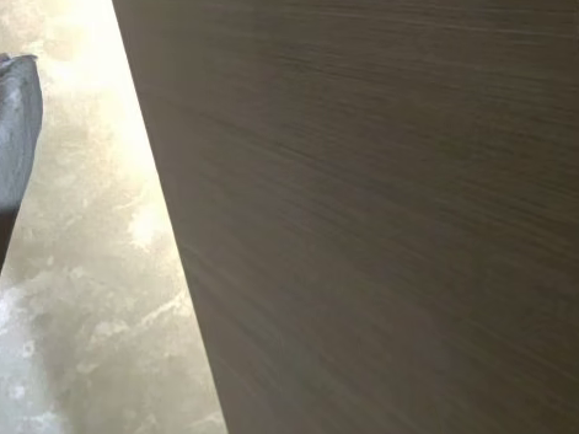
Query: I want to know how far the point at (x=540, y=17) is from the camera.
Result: Maybe 12.4 centimeters.
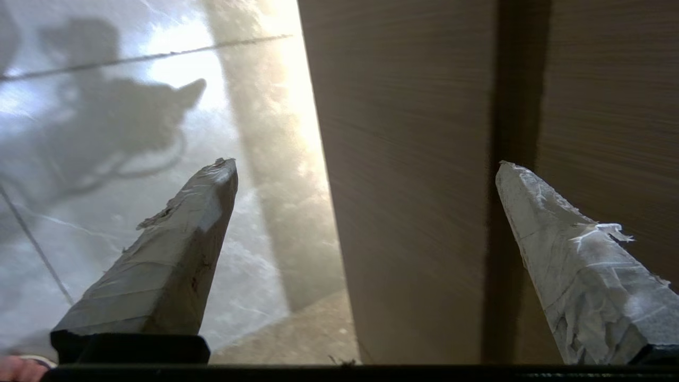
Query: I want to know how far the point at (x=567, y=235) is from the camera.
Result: Maybe 8.4 centimeters.
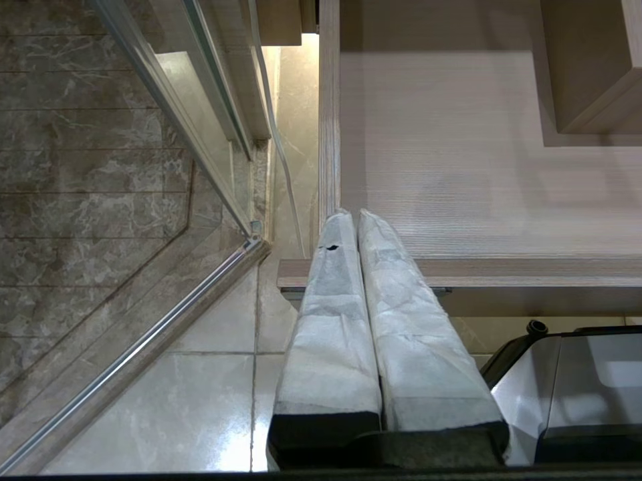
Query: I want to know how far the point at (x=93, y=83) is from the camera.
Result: Maybe 72.2 centimeters.
